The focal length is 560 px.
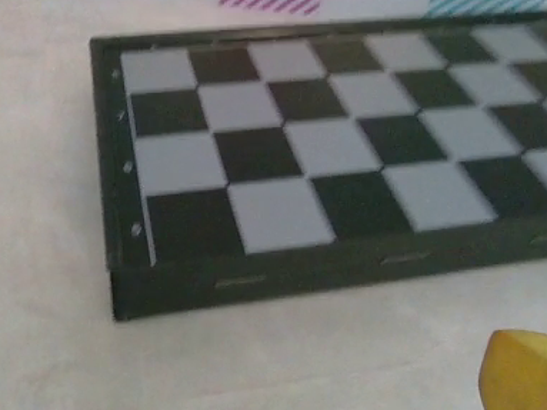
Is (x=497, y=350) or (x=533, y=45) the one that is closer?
(x=497, y=350)

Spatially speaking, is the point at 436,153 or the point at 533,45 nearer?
the point at 436,153

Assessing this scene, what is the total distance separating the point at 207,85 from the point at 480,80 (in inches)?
6.58

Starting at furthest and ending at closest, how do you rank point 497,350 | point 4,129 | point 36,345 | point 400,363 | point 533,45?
point 533,45 > point 4,129 > point 400,363 > point 36,345 > point 497,350

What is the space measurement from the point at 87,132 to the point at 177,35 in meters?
0.09

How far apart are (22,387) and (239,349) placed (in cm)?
9.5

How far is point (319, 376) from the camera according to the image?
0.840ft

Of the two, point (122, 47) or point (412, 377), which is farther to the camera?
point (122, 47)

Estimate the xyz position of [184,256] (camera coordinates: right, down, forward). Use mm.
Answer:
(-38, 22, 238)

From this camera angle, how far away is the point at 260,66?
13.36 inches

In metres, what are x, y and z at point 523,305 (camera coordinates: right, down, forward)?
(0.120, 0.048, 0.298)

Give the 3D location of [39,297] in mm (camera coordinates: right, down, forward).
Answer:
(-112, 45, 259)

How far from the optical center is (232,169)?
277 mm

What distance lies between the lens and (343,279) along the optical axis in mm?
278

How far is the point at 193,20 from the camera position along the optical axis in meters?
0.45

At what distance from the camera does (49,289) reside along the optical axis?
0.863 ft

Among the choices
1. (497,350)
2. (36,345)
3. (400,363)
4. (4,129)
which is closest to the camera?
(497,350)

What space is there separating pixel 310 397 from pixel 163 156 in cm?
12.9

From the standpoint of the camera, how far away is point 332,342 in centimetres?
26.8

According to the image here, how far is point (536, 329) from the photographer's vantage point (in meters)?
0.29

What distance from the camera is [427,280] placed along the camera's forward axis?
0.981 feet

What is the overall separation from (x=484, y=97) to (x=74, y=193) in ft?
0.80

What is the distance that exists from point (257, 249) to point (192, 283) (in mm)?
32
